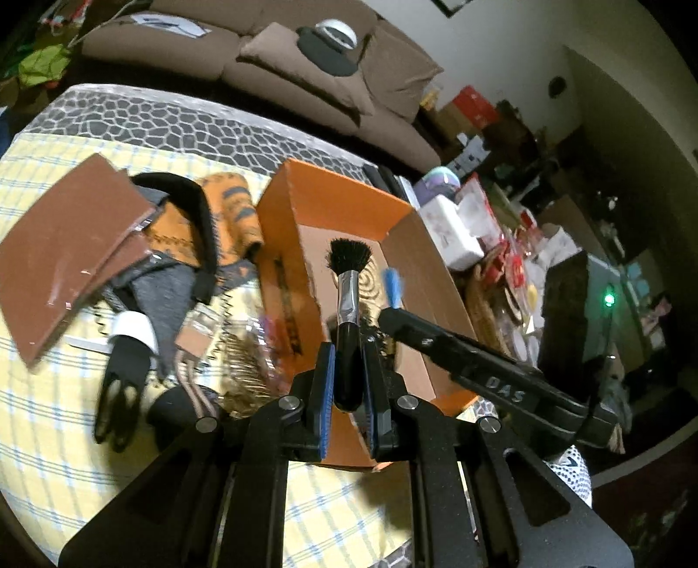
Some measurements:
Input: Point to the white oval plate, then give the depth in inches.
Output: I don't see the white oval plate anywhere in the frame.
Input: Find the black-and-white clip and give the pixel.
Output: x=127, y=358
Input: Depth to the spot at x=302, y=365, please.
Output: About 8.2in.
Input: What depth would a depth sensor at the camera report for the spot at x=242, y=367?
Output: About 8.1in.
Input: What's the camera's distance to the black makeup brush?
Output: About 6.0in.
